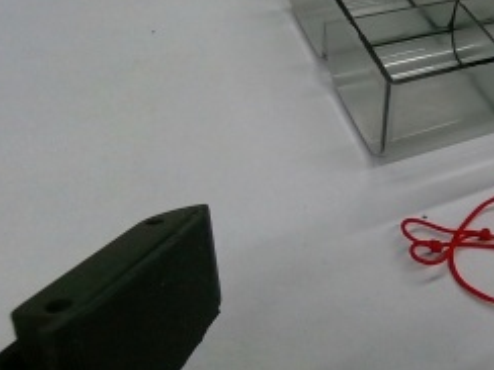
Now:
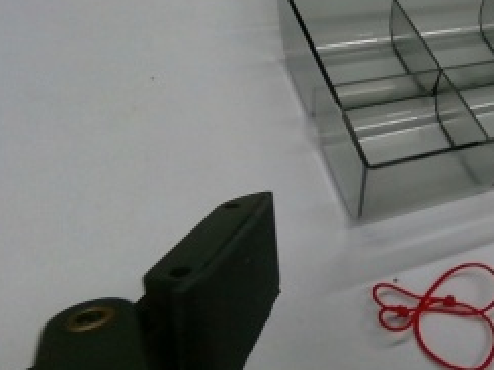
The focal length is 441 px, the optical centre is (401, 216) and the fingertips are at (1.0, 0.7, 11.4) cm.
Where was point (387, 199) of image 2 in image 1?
[409, 135]
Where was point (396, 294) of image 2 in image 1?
[427, 230]
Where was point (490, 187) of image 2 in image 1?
out of view
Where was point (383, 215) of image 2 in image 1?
[406, 153]
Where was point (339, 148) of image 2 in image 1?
[355, 87]
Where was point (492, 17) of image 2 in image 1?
out of view
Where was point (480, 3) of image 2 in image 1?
out of view
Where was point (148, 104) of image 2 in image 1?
[151, 57]
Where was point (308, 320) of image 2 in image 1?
[334, 260]
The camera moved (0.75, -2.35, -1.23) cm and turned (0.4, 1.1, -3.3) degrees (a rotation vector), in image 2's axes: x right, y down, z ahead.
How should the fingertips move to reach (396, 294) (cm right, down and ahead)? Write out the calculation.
Match in image 1: (427, 230)
Lens distortion: small
With the camera's turn undone = (427, 230) rotated by (-0.4, -1.1, 3.3) degrees = (418, 234)
Shift in y = 234 - 294 = -60 px
Pixels from centre = 234 - 216 = 18 px
Depth = (focal length * move down - pixels from centre * move ahead) / shift = (441 * (-2.35) - 18 * (-1.23)) / (-60) = (-1036.35 - (-22.14)) / (-60) = -1014.21 / (-60) = 16.9 cm
Right of the camera = (x - centre x) * depth / focal length = (396 - 401) * 16.9 / 441 = -0.2 cm
Down from the camera = (y - centre y) * depth / focal length = (294 - 216) * 16.9 / 441 = 3.0 cm
Offset = (right, down, depth) - fingertips = (-0.2, 3.0, 16.9) - (1.0, 0.7, 11.4) = (-1.2, 2.3, 5.5) cm
Is that point where the fingertips would close? no
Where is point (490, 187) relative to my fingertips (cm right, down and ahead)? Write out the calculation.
Match in image 1: out of view, so can't triangulate
Estimated depth: about 19.5 cm
Right of the camera = (x - centre x) * depth / focal length = (490 - 401) * 19.5 / 441 = 3.9 cm
Down from the camera = (y - centre y) * depth / focal length = (187 - 216) * 19.5 / 441 = -1.3 cm
Offset = (right, down, depth) - fingertips = (3.9, -1.3, 19.5) - (1.0, 0.7, 11.4) = (2.9, -2.0, 8.1) cm
Is that point where the fingertips would close? no
